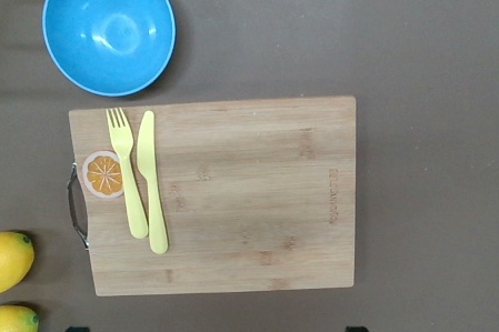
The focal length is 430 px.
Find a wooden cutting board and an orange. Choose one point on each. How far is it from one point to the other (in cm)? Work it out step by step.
Wooden cutting board: at (258, 173), depth ≈ 50.8 cm
Orange: at (100, 169), depth ≈ 50.6 cm
Difference across the image ≈ 18.6 cm
Depth difference = 50.8 - 50.6 = 0.2 cm
Straight-line distance = √(difference across the image² + depth difference²) = √(18.6² + 0.2²) = 18.6 cm
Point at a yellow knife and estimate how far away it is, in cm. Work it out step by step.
Position in the image: (147, 130)
Edge pixels: (143, 118), (158, 253)
Apparent size = √((158 - 143)² + (253 - 118)²) = 136 px
Real size ≈ 16.5 cm
Distance = focal length × real size / apparent size = 430 × 16.5 / 136 = 52.2 cm
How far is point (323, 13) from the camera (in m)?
0.477
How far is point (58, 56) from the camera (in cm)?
44.3
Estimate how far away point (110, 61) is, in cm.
47.7
